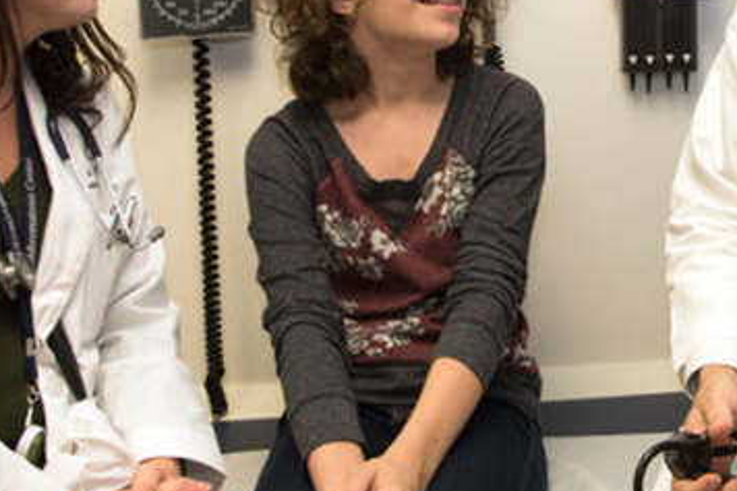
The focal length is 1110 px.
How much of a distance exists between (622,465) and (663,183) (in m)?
0.64

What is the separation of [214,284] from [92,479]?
2.66 feet

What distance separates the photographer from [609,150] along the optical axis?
2.20m

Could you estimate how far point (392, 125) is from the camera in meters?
1.79

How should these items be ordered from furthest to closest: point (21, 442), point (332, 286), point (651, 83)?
point (651, 83)
point (332, 286)
point (21, 442)

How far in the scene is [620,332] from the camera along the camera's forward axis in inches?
90.1

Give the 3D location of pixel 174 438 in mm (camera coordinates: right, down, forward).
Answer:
(-247, 247, 1504)

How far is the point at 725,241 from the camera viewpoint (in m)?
1.49

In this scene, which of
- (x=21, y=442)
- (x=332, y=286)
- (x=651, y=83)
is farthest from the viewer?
(x=651, y=83)

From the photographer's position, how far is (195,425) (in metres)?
1.55

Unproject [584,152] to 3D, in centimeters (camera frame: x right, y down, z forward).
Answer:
(44, -19, 220)

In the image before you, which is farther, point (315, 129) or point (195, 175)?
point (195, 175)

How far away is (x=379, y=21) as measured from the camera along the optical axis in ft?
5.74

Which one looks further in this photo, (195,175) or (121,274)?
(195,175)

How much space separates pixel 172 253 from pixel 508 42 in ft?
2.56

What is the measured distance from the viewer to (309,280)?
5.57ft

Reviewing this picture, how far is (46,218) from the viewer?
1.47m

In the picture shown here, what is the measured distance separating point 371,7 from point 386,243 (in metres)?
0.38

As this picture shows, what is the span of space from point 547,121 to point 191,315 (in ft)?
2.65

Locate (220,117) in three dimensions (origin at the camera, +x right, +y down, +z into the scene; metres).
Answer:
(-0.28, -0.25, 2.18)

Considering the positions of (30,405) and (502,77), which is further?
(502,77)

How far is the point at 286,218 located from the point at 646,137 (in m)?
0.85

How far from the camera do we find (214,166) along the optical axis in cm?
219
